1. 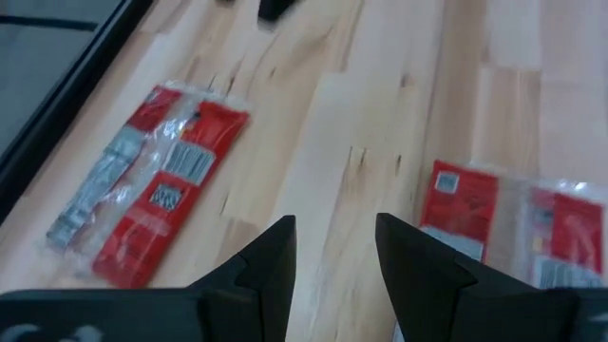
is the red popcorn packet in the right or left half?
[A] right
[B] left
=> B
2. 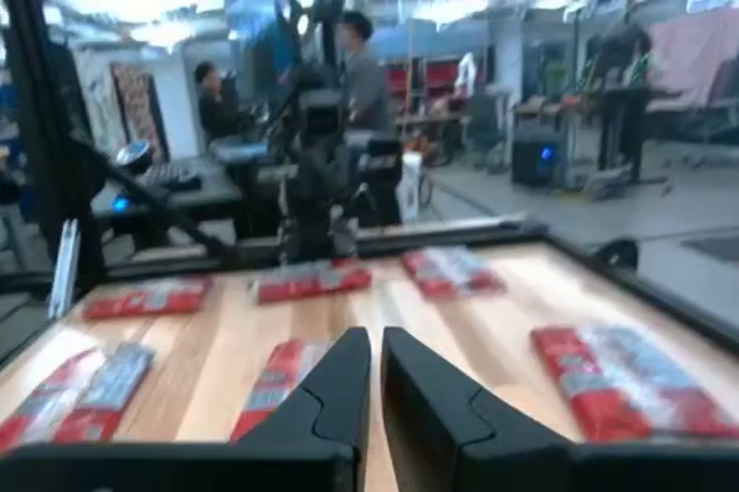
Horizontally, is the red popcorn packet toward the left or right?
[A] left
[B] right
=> B
